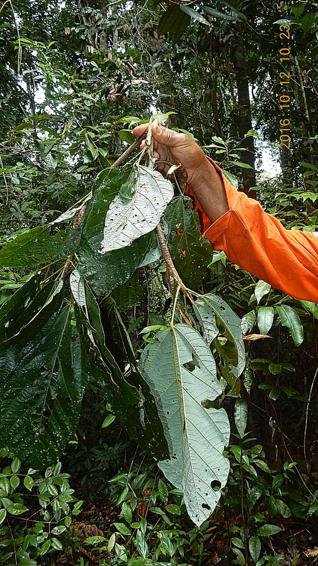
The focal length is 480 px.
Question: what depth is the glossy dark green leaf at x=146, y=409 at
Answer in cm.
Answer: Maybe 73.3 cm.

